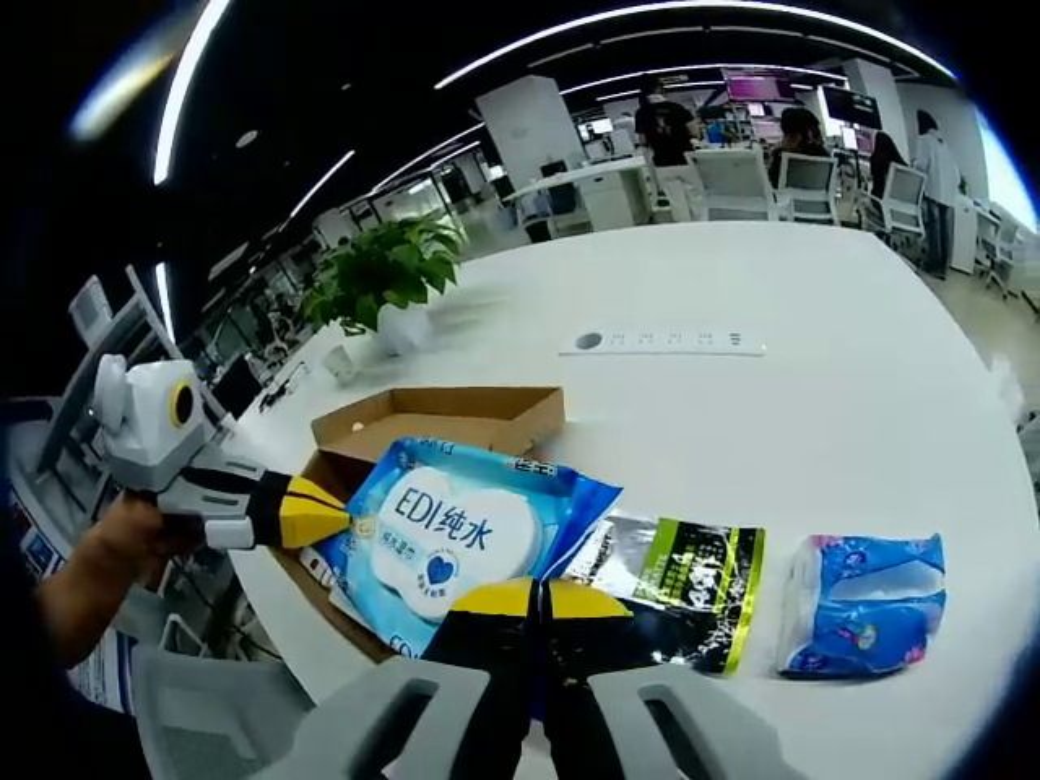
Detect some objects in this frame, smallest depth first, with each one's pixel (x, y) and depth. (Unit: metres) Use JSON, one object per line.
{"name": "black and green packet", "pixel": [689, 589], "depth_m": 0.219}
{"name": "white power strip", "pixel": [706, 342], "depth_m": 0.408}
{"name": "brown cardboard box", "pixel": [351, 439], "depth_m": 0.417}
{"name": "green potted plant", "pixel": [379, 281], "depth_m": 0.592}
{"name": "white office chair", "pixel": [733, 182], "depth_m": 1.367}

